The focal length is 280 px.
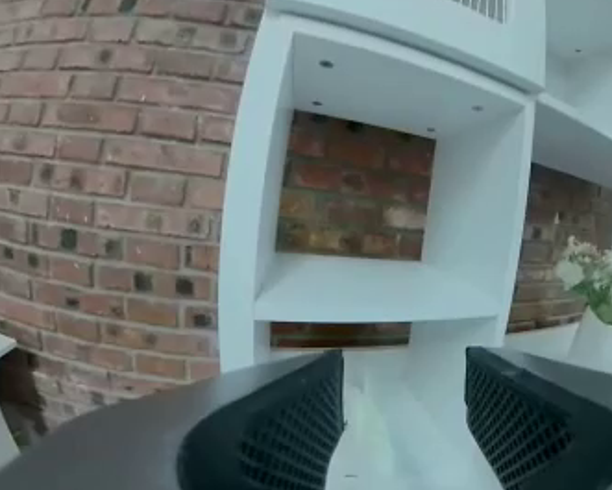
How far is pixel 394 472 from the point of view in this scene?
0.319m

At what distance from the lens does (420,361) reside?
453 mm

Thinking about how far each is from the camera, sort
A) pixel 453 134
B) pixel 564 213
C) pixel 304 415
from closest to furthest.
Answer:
pixel 304 415 < pixel 453 134 < pixel 564 213

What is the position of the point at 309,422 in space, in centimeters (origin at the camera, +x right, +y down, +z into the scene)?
(-0.2, 6.2, 9.3)

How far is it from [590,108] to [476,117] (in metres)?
0.480

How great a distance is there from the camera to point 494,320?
0.265m

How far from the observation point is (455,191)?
0.370 m

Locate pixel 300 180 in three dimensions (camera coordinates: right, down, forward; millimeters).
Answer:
(-13, -122, 536)

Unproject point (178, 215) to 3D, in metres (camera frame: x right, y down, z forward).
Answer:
(-0.241, -0.051, 0.542)

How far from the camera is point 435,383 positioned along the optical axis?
400mm

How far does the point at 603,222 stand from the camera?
575 millimetres

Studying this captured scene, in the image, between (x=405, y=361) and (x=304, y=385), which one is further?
(x=405, y=361)

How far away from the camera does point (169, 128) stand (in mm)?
517

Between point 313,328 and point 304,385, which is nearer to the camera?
point 304,385

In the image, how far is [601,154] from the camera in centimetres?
28.2

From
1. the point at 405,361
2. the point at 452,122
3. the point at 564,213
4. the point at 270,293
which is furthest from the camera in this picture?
the point at 564,213

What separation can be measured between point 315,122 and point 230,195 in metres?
0.352

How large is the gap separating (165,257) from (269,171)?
0.396m

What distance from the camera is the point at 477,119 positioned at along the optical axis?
0.290 m

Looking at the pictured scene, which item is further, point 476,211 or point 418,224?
point 418,224

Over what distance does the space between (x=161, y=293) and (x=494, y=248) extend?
0.585 meters

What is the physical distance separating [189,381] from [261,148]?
0.562m

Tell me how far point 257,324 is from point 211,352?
0.370 metres
